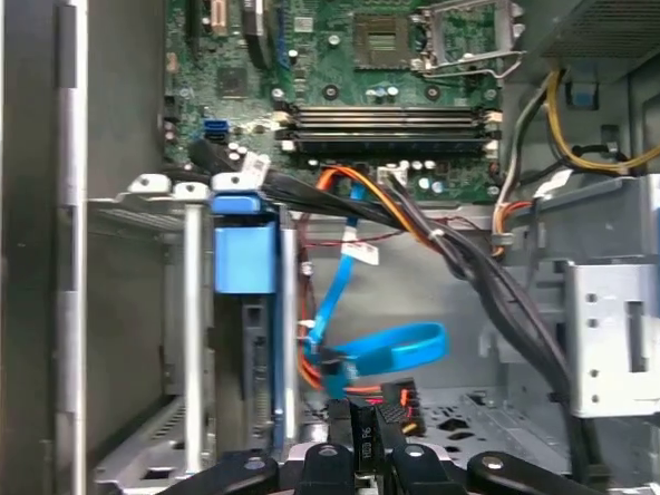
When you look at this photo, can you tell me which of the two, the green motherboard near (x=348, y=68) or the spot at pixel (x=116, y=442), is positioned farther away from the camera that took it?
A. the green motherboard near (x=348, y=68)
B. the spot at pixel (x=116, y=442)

A.

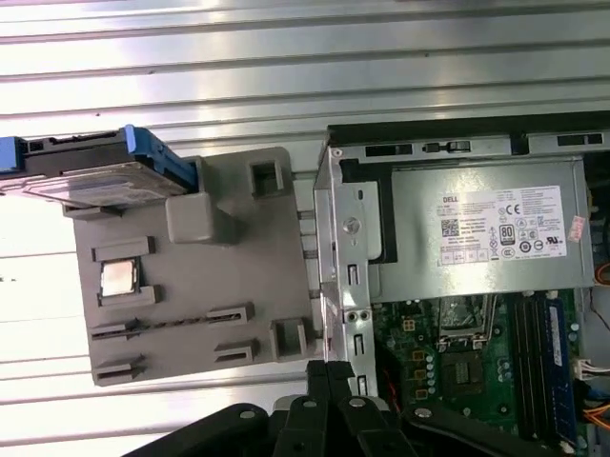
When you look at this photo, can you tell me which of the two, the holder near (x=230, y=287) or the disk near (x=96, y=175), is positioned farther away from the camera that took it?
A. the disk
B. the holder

B.

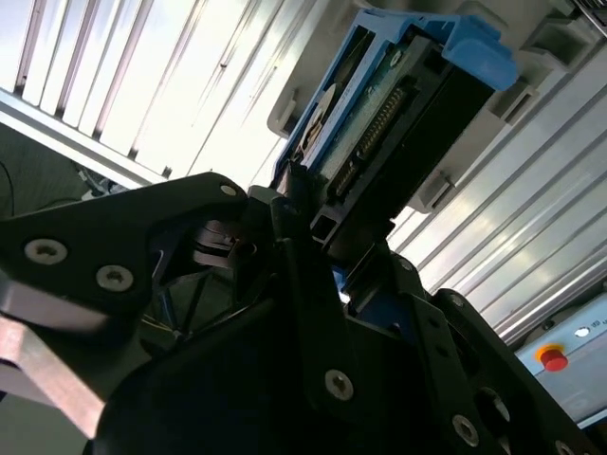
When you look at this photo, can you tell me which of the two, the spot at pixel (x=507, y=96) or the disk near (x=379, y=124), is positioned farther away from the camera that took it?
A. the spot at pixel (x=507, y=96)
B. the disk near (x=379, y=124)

A.

